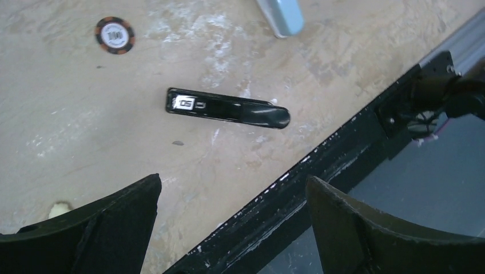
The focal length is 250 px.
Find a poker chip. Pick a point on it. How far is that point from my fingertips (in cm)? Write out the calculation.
Where the fingertips would meet: pixel (233, 179), depth ≈ 14.8 cm
Poker chip: pixel (113, 31), depth ≈ 27.2 cm
Forward = object depth - fingertip depth = 27.2 - 14.8 = 12.4 cm
Right of the fingertips ≈ -14.1 cm
Down from the fingertips ≈ -14.5 cm
Total distance = √(forward² + right² + down²) = √(12.4² + (-14.1)² + (-14.5)²) = 23.7 cm
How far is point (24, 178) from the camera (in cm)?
27.0
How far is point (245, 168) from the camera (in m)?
0.368
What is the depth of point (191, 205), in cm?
34.9
